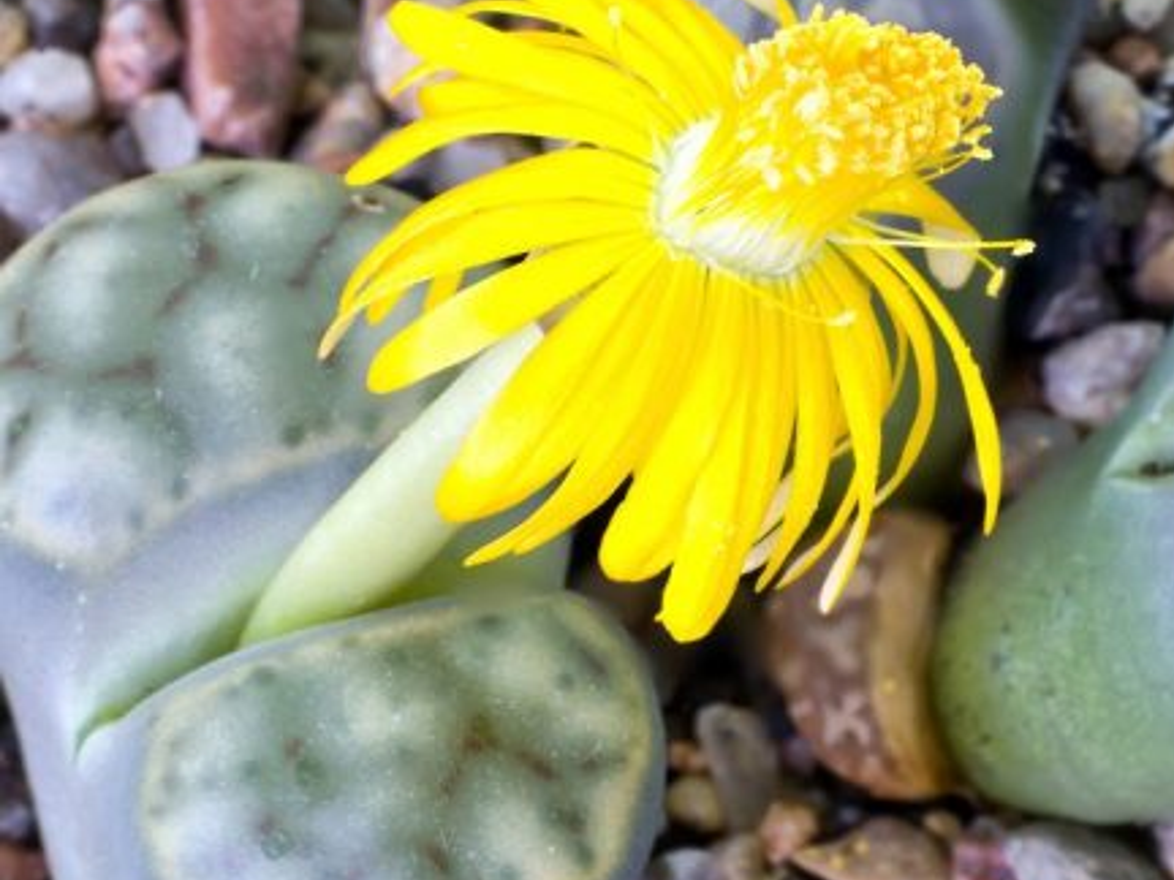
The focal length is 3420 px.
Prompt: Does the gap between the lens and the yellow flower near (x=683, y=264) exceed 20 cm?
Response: Nope

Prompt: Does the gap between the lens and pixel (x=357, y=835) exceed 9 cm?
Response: Yep

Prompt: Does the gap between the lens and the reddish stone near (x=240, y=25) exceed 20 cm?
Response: Nope

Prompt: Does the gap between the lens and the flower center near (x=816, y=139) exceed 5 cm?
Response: Yep

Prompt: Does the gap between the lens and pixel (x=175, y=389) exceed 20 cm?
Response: Nope

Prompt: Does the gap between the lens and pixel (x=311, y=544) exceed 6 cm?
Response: Yep

